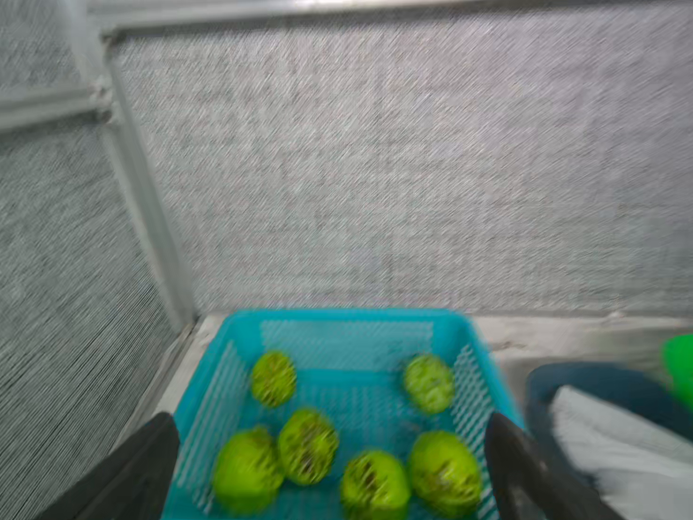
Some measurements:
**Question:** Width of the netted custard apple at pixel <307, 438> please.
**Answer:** 65 millimeters

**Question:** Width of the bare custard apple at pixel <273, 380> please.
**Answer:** 60 millimeters

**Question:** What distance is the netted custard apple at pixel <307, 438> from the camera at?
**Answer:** 341 millimeters

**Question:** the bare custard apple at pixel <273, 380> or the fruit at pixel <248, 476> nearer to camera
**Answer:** the fruit

